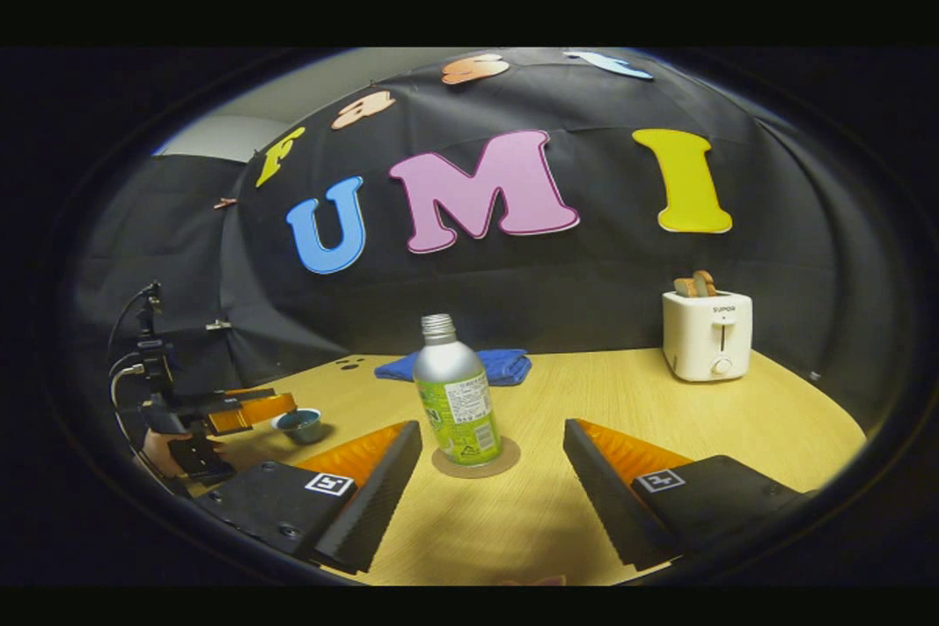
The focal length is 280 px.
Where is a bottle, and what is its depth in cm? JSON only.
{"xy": [457, 402], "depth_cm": 23.6}
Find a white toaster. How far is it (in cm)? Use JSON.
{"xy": [707, 334], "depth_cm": 29.8}
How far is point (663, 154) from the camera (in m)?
0.375
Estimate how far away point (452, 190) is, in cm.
53.7
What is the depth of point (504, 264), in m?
0.578
